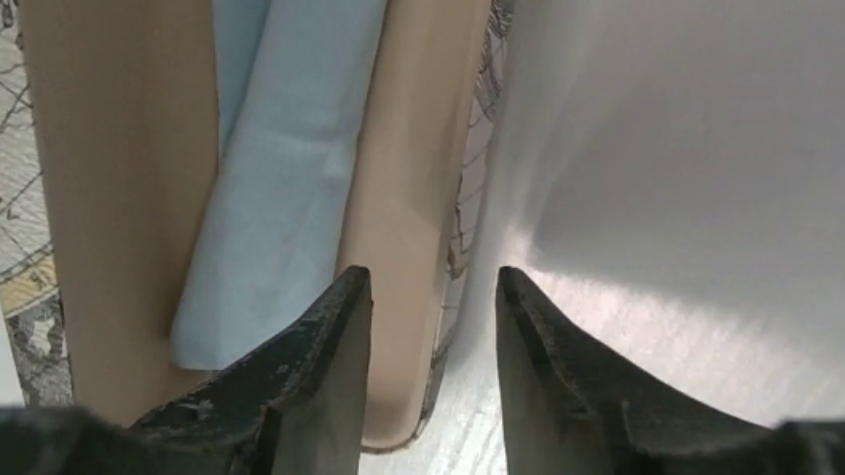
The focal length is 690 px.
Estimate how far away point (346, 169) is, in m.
0.160
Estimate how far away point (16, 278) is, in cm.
11.3
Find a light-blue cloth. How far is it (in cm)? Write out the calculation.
Location: (263, 260)
Opposite edges: (251, 80), (363, 112)
Apparent size = sqrt((363 - 251)^2 + (112 - 80)^2) = 116 px
True size ≈ 2.7 cm
Distance = focal length * true size / apparent size = 690 * 2.7 / 116 = 16.1 cm
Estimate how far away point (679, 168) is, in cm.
13.5
